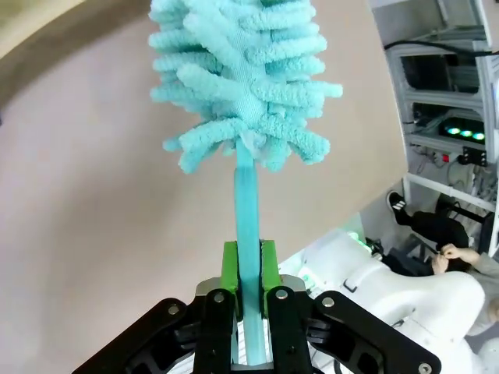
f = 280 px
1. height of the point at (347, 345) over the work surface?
approximately 30.3 centimetres
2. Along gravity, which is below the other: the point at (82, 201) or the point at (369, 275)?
the point at (82, 201)
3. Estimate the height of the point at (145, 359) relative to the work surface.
approximately 28.2 centimetres
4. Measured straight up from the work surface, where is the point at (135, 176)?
approximately 0.0 centimetres
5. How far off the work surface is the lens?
approximately 35.3 centimetres
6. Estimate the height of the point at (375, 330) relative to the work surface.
approximately 30.8 centimetres
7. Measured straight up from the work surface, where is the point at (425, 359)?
approximately 33.0 centimetres
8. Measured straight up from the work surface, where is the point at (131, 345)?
approximately 28.0 centimetres
